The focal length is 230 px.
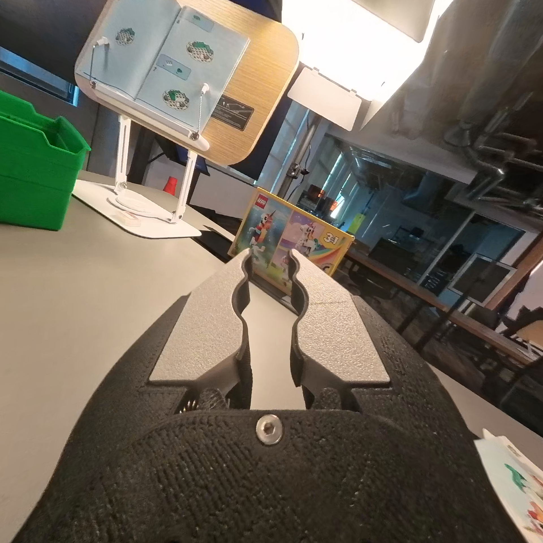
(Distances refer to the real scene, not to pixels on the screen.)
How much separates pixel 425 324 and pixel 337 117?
4.182m

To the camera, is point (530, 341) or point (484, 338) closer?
point (484, 338)

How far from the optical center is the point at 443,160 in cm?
397.9

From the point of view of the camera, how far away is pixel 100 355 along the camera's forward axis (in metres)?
0.159

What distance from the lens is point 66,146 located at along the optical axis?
0.306 metres

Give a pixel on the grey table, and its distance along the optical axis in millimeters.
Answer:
(73, 278), 211 millimeters

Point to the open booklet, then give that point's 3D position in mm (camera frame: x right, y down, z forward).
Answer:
[165, 64], at (-171, -332, 366)

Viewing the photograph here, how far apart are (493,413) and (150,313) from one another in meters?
0.535

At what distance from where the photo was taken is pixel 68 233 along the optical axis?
0.271 m

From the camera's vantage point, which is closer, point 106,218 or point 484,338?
point 106,218

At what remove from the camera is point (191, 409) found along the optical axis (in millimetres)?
63

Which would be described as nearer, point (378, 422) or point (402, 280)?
point (378, 422)

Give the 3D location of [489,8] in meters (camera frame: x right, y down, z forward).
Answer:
(1.915, -2.315, 2.002)

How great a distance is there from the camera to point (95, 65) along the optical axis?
0.376 metres

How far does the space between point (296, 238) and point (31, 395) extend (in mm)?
342

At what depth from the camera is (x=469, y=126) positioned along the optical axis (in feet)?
10.708

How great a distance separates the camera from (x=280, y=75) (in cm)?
35.5

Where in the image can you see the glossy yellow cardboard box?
(293, 244)

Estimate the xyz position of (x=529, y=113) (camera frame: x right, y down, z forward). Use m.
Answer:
(3.240, -1.991, 2.866)

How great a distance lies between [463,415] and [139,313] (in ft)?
1.423
